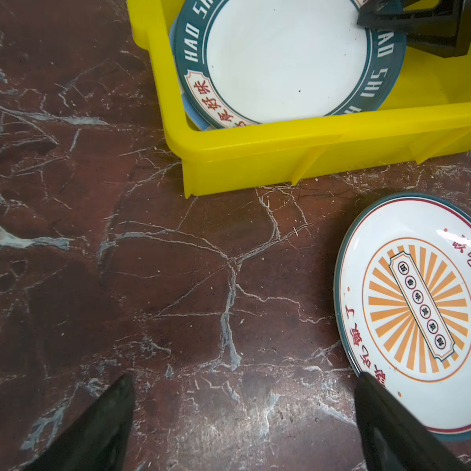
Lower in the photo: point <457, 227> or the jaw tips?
The jaw tips are lower in the photo.
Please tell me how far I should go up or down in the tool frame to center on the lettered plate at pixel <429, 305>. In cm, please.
Move 8.3 cm down.
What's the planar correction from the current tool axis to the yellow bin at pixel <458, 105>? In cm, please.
It's 16.2 cm to the right and 8.0 cm up.
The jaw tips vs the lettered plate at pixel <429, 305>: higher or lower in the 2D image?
In the 2D image, the jaw tips appear lower than the lettered plate at pixel <429, 305>.
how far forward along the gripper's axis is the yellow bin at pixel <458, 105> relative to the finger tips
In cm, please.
About 15.2 cm, forward only.
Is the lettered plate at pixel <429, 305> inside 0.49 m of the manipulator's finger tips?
yes
